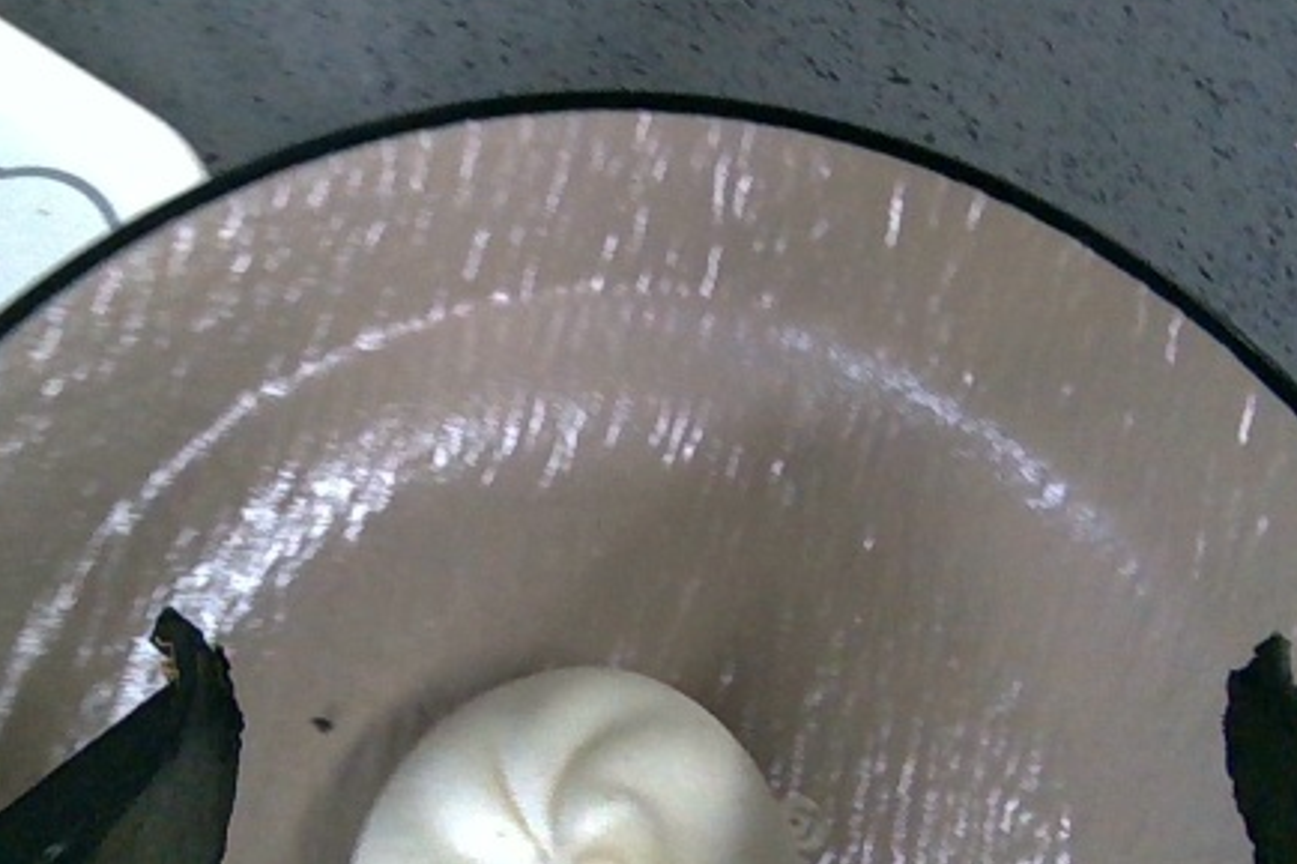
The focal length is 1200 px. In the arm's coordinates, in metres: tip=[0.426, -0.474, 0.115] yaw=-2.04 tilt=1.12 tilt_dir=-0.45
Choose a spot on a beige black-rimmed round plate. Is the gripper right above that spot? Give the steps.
Beige black-rimmed round plate: at (850, 384)
Spot straight below the gripper: (695, 829)
Gap right in the picture ≈ 0.026 m
Gap up in the picture ≈ 0.069 m
Picture right, in the arm's axes = (cos(yaw), sin(yaw)) = (cos(-2.04), sin(-2.04)) = (-0.452, -0.892)
Picture up, in the arm's axes = (-sin(yaw), cos(yaw)) = (0.892, -0.452)
Move = gap right * picture right + gap up * picture up = 0.026 * (-0.452, -0.892) + 0.069 * (0.892, -0.452) = (0.050, -0.054) m
Target = tip + move = (0.426, -0.474) + (0.050, -0.054) = (0.476, -0.528) m
Length of the move = sqrt(0.050^2 + (-0.054)^2) = 0.074 m
Lined up (within 0.02 m)? 0.074 >= 0.02, so no
